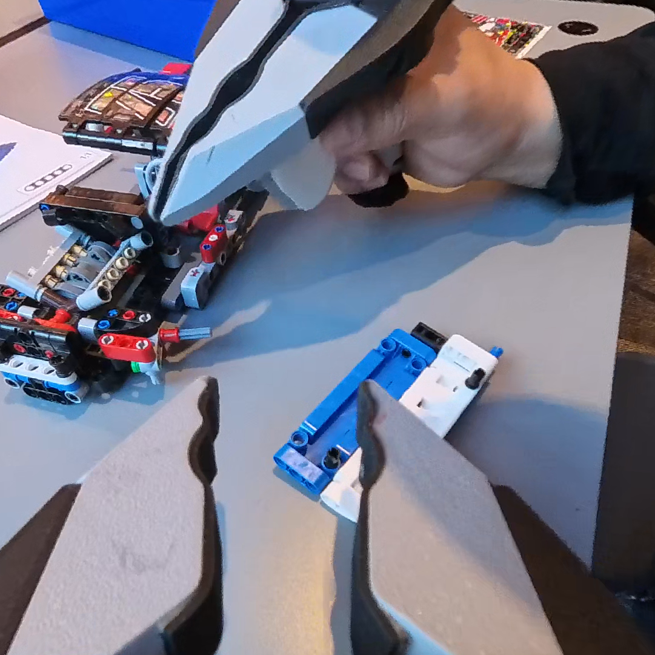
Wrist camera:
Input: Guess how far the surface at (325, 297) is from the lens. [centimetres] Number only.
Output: 26.9
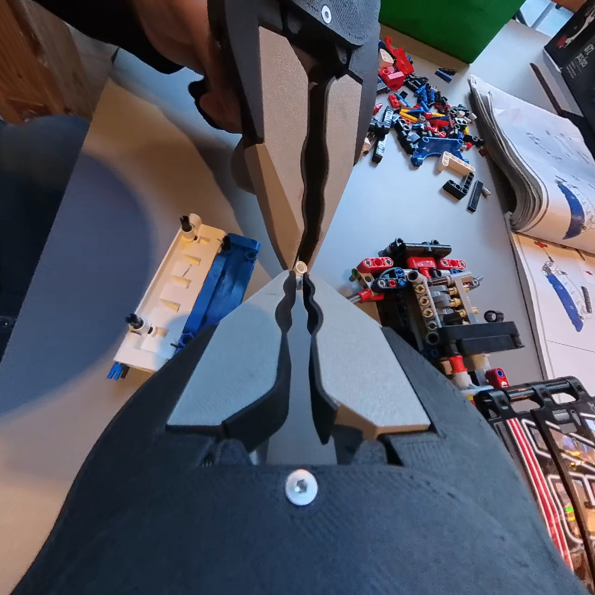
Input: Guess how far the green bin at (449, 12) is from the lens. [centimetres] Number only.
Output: 35.8
